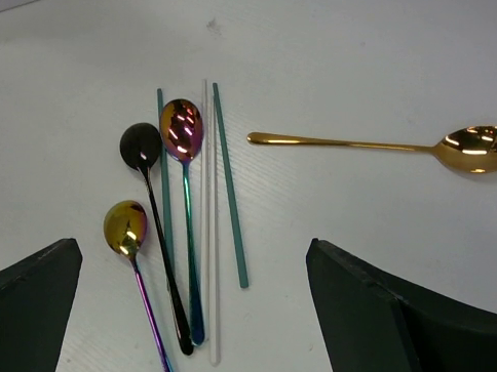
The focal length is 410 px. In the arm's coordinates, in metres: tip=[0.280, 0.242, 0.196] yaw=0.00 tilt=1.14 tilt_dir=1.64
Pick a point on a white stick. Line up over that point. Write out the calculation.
White stick: at (213, 286)
Spot straight below the gripper: (228, 281)
Offset right in the picture ≈ -0.013 m
Offset up in the picture ≈ -0.004 m
Picture right, in the arm's axes = (cos(yaw), sin(yaw)) = (cos(0.00), sin(0.00)) = (1.000, 0.000)
Picture up, in the arm's axes = (-sin(yaw), cos(yaw)) = (0.000, 1.000)
Move = offset right × picture right + offset up × picture up = -0.013 × (1.000, 0.000) + (-0.004) × (0.000, 1.000) = (-0.013, -0.004) m
Goal = tip + move = (0.280, 0.242) + (-0.013, -0.004) = (0.267, 0.238) m
Distance to move = √((-0.013)² + (-0.004)²) = 0.014 m
Already lined up (within 0.02 m)? 0.014 < 0.02, so yes
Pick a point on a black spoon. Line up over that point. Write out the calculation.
Black spoon: at (140, 147)
Spot straight below the gripper: (228, 281)
Offset right in the picture ≈ -0.074 m
Offset up in the picture ≈ 0.116 m
Picture right, in the arm's axes = (cos(yaw), sin(yaw)) = (cos(0.00), sin(0.00)) = (1.000, 0.000)
Picture up, in the arm's axes = (-sin(yaw), cos(yaw)) = (0.000, 1.000)
Move = offset right × picture right + offset up × picture up = -0.074 × (1.000, 0.000) + 0.116 × (0.000, 1.000) = (-0.074, 0.116) m
Goal = tip + move = (0.280, 0.242) + (-0.074, 0.116) = (0.206, 0.358) m
Distance to move = √((-0.074)² + 0.116²) = 0.138 m
Already lined up (within 0.02 m)? 0.138 ≥ 0.02, so no
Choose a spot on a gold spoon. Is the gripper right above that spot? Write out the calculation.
Gold spoon: at (480, 148)
Spot straight below the gripper: (228, 281)
Offset right in the picture ≈ 0.196 m
Offset up in the picture ≈ 0.096 m
Picture right, in the arm's axes = (cos(yaw), sin(yaw)) = (cos(0.00), sin(0.00)) = (1.000, 0.000)
Picture up, in the arm's axes = (-sin(yaw), cos(yaw)) = (0.000, 1.000)
Move = offset right × picture right + offset up × picture up = 0.196 × (1.000, 0.000) + 0.096 × (0.000, 1.000) = (0.196, 0.096) m
Goal = tip + move = (0.280, 0.242) + (0.196, 0.096) = (0.476, 0.338) m
Distance to move = √(0.196² + 0.096²) = 0.218 m
Lined up (within 0.02 m)? 0.218 ≥ 0.02, so no
